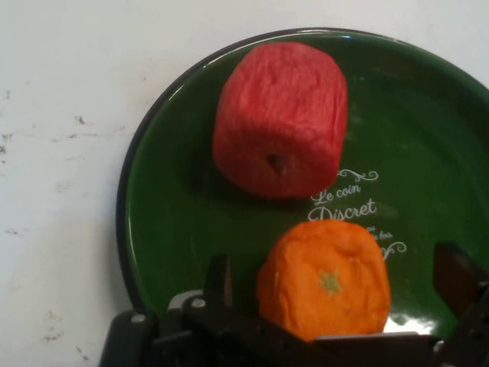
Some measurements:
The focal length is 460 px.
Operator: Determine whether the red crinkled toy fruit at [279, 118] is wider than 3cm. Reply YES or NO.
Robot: YES
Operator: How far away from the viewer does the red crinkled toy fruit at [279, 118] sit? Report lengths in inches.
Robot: 8.1in.
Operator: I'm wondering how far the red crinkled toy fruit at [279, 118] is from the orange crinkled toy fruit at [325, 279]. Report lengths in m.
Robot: I'd say 0.073m.
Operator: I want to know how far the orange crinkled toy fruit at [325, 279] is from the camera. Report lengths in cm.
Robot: 18.8cm.
